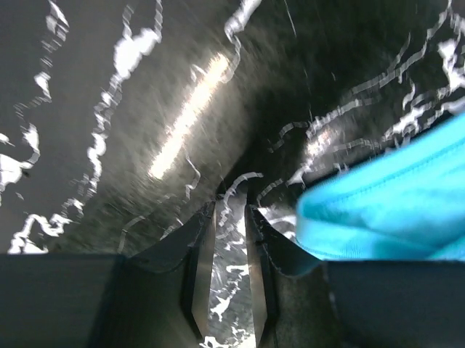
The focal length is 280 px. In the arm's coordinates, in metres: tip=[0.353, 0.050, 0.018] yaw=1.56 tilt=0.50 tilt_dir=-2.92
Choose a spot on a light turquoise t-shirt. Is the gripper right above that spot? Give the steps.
Light turquoise t-shirt: at (396, 208)
Spot straight below the gripper: (232, 205)
Gap right in the picture ≈ 0.083 m
Gap up in the picture ≈ 0.008 m
Picture right, in the arm's axes = (cos(yaw), sin(yaw)) = (cos(1.56), sin(1.56)) = (0.011, 1.000)
Picture up, in the arm's axes = (-sin(yaw), cos(yaw)) = (-1.000, 0.011)
Move = gap right × picture right + gap up × picture up = 0.083 × (0.011, 1.000) + 0.008 × (-1.000, 0.011) = (-0.007, 0.083) m
New position = tip + move = (0.353, 0.050) + (-0.007, 0.083) = (0.346, 0.133) m
Distance to move = √((-0.007)² + 0.083²) = 0.083 m
Lined up (within 0.02 m)? 0.083 ≥ 0.02, so no
